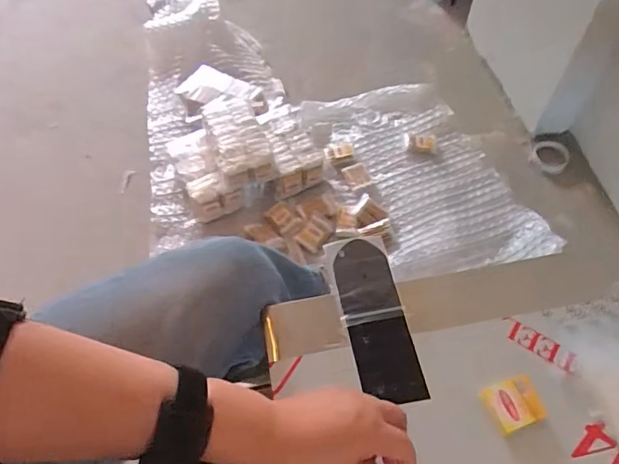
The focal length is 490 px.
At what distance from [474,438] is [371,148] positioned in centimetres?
85.4

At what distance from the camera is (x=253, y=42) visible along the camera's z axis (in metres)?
1.476

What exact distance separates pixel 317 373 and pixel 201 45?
112.8 cm

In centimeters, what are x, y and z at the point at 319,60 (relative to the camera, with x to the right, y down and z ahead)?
(2.7, -49.2, 140.4)

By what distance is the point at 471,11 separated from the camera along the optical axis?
4.947 feet

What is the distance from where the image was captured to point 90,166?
1.259 metres

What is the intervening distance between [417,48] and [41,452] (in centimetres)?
143.0

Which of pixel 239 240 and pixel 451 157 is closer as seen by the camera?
pixel 239 240

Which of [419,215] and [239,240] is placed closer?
[239,240]

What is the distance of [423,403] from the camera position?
45.8 cm

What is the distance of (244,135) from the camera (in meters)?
1.078

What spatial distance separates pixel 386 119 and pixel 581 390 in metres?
0.906

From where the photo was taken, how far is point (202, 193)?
1074 mm

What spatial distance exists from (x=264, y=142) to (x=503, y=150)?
1.922ft

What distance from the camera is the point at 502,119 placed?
4.067 ft

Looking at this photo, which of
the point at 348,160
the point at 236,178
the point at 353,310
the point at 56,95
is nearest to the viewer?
the point at 353,310

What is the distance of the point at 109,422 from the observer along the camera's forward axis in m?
0.316

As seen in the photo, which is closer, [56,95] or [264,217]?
[264,217]

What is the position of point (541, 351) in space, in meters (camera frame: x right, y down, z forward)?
(0.229, 0.118, 0.482)

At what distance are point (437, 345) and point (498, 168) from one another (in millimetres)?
793

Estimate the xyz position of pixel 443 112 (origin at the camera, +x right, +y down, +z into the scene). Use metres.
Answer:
(0.343, -0.308, 1.259)

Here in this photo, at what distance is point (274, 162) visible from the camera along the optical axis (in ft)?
3.491

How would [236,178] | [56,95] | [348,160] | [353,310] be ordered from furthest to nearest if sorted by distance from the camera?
[56,95] > [348,160] > [236,178] > [353,310]
